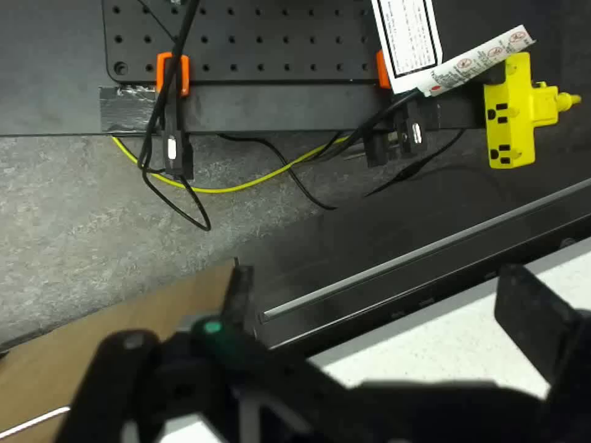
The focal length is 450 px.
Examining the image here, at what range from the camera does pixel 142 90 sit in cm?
41.2

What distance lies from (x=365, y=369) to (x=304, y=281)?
0.25 metres

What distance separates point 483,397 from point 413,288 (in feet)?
1.10

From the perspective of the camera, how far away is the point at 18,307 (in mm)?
1201

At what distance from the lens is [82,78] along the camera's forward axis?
1.334ft

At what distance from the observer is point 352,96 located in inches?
18.04

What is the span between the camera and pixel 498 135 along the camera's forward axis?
45.6 centimetres

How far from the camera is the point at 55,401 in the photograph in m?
0.56

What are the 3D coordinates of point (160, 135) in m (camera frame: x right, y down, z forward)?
(-0.125, -0.080, 0.418)

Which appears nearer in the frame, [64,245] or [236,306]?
[236,306]

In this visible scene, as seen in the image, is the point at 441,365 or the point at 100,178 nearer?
the point at 441,365

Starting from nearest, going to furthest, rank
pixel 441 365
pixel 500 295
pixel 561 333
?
pixel 561 333
pixel 500 295
pixel 441 365

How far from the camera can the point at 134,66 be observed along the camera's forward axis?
1.321 feet

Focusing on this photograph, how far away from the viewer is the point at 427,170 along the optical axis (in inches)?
50.90

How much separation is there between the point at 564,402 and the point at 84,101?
1.411 feet

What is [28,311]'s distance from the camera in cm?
120.4

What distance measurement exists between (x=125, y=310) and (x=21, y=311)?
0.41 m

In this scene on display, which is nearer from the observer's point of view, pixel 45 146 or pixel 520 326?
pixel 520 326

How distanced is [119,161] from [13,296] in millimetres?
463

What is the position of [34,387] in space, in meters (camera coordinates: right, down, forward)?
(-0.386, 0.247, 0.661)

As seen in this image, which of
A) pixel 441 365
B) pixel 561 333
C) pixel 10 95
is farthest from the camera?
pixel 10 95

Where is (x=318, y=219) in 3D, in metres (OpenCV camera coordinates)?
(0.059, -0.004, 1.156)

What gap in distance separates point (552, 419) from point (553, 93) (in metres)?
0.47
